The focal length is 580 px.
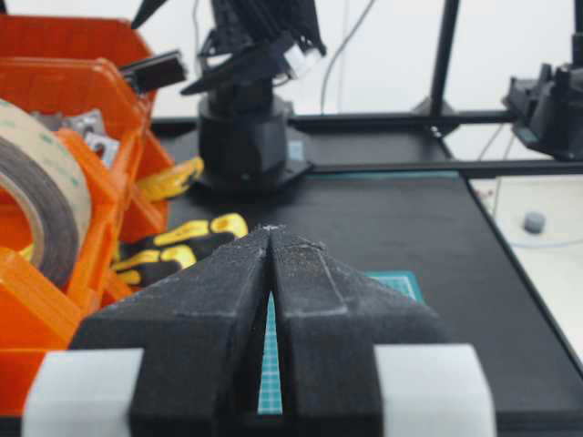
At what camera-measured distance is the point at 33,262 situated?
0.868 feet

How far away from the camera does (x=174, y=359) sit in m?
0.069

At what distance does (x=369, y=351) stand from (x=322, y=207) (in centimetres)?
68.1

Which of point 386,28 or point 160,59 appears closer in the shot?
point 160,59

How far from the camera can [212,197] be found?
2.501 ft

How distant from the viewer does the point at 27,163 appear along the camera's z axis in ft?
0.783

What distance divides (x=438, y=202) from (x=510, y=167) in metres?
0.144

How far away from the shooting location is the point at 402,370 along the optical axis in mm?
68

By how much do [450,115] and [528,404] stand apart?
55.4 centimetres

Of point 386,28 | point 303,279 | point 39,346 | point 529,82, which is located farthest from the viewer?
point 386,28

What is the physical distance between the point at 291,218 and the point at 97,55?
1.082 ft

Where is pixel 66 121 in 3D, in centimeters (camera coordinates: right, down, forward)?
(-13.3, -5.8, 36.0)

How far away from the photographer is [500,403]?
0.507 meters

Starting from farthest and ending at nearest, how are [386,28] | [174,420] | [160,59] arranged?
[386,28] → [160,59] → [174,420]

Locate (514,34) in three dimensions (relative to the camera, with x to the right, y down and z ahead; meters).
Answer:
(0.644, -0.500, 1.594)

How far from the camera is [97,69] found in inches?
14.79

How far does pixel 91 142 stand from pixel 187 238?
0.299 feet

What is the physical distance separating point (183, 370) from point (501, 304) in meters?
0.601

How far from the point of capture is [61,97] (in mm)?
381

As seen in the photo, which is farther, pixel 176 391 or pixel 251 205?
pixel 251 205

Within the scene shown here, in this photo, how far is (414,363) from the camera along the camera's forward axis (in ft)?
0.225

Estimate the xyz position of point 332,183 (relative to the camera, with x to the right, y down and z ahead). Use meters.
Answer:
(0.071, -0.043, 0.797)

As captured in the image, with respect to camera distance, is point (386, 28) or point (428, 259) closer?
point (428, 259)
